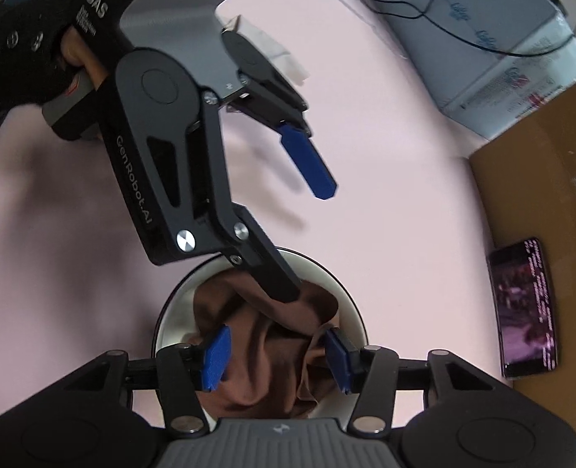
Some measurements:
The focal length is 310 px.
**Of the two, the spot at column 185, row 207 and the spot at column 317, row 3, which one is farther back?**
the spot at column 317, row 3

**Need depth of the spot at column 344, row 113 from the camera. I need it in cm.**
30.9 cm

**I'd like to know which is nearer the camera: the spot at column 50, row 378 or the spot at column 320, row 194.**
the spot at column 50, row 378

**How far apart are the spot at column 212, row 237 and the spot at column 50, row 378 in real space, point to point? I need it in cm.**
13.7 cm

**How far is it from the spot at column 317, row 3 over to the spot at column 320, row 194? I need it in cm.**
41.6 cm

